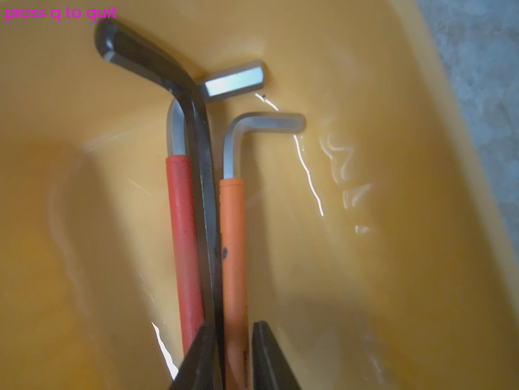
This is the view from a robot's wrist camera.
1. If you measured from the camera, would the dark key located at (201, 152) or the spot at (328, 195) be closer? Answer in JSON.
{"value": "dark key located at (201, 152)"}
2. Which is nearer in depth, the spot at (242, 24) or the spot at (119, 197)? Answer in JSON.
{"value": "spot at (242, 24)"}
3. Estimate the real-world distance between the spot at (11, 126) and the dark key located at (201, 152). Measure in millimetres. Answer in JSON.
{"value_mm": 76}
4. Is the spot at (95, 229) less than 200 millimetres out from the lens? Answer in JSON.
{"value": true}
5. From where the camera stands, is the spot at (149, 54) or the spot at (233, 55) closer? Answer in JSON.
{"value": "spot at (149, 54)"}
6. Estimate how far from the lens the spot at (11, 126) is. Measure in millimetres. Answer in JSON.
{"value_mm": 77}
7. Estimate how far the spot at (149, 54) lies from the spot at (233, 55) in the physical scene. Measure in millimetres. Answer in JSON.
{"value_mm": 35}
